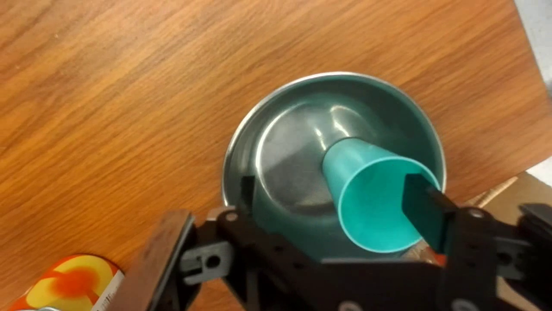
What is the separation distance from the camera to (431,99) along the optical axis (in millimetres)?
210

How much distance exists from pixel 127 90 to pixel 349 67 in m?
0.14

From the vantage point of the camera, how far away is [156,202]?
0.754 ft

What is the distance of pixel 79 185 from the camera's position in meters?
0.23

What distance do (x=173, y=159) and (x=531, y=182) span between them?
0.25 meters

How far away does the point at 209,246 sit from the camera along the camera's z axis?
0.353 feet

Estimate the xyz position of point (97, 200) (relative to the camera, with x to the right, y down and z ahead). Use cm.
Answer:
(-13.0, 3.2, 22.9)

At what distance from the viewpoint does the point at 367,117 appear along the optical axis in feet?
0.68

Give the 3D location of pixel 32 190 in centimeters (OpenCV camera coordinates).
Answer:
(-17.4, 2.4, 22.6)

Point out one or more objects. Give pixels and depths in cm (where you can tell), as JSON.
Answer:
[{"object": "teal cup", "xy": [375, 207]}, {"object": "silver bowl", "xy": [293, 160], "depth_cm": 22.0}]

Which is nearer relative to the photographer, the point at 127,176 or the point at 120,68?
the point at 120,68

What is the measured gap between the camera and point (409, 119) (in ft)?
0.56

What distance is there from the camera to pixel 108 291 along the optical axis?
0.730 feet

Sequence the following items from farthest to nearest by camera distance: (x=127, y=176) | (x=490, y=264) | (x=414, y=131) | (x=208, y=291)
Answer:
1. (x=208, y=291)
2. (x=127, y=176)
3. (x=414, y=131)
4. (x=490, y=264)

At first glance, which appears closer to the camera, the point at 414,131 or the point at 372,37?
the point at 414,131

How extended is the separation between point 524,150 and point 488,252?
0.581 feet

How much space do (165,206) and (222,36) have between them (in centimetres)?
12.6

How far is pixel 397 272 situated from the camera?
0.09 meters
